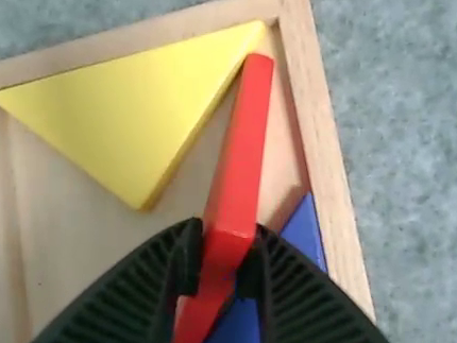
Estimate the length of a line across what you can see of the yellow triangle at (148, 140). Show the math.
Real span ≈ 4.4 cm
Edges: (126, 56), (161, 187)
Span in pixels = sqrt((161 - 126)^2 + (187 - 56)^2) = 136 px
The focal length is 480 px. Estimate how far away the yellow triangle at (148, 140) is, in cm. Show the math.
Depth = focal length * real span / span in pixels = 480 * 4.4 / 136 = 15.5 cm
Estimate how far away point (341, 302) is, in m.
0.095
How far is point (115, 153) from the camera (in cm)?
15.3
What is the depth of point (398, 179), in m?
0.141
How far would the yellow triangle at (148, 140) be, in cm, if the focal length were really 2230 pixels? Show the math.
Depth = focal length * real span / span in pixels = 2230 * 4.4 / 136 = 72.1 cm
